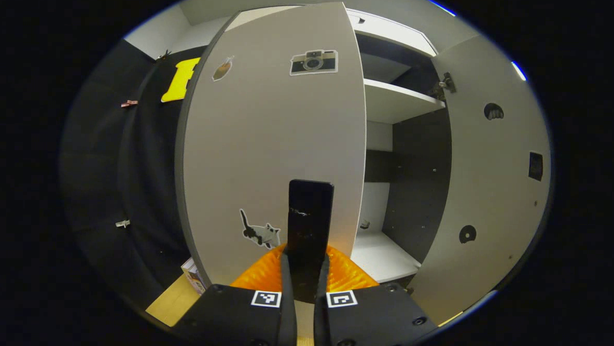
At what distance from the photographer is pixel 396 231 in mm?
114

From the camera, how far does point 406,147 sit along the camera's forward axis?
0.109 meters

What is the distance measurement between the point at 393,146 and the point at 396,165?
0.80 inches

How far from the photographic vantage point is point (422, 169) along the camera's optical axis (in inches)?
3.49

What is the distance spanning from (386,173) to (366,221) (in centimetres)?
5.3

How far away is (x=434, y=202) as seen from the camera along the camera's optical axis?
7.3cm

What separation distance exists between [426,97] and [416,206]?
0.077 meters

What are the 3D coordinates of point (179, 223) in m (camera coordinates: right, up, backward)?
(-0.152, -0.069, -0.146)

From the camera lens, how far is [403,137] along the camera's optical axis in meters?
0.112

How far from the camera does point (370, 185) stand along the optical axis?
0.455 ft

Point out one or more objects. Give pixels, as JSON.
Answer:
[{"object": "cat", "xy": [261, 233]}]

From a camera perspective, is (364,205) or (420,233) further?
(364,205)

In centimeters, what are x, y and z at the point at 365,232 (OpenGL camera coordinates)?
(5.6, -6.4, -14.2)

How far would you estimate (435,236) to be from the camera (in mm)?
64

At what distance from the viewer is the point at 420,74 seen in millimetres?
73

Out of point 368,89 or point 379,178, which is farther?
point 379,178

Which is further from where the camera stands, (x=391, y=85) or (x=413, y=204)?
(x=413, y=204)

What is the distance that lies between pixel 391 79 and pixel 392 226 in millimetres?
143
